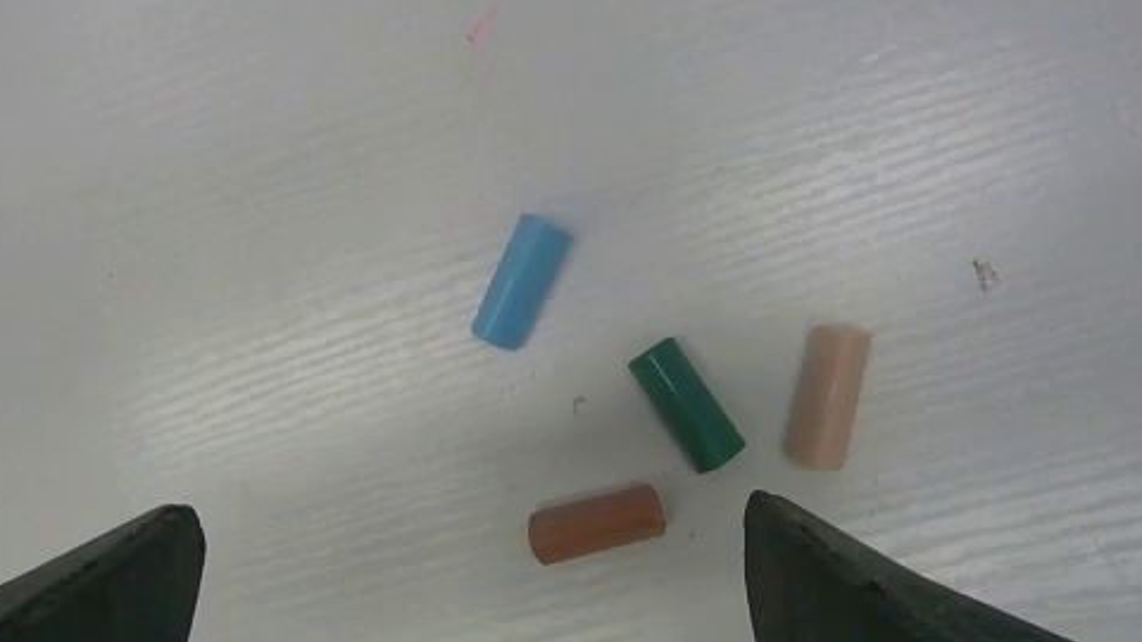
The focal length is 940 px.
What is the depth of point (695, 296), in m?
0.213
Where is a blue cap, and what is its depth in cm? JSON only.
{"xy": [531, 262], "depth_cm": 21.4}
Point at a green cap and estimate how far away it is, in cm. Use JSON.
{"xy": [679, 393], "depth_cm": 20.9}
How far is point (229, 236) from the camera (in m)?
0.238
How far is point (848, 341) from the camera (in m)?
0.200
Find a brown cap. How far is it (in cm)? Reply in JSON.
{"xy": [822, 419], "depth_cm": 20.3}
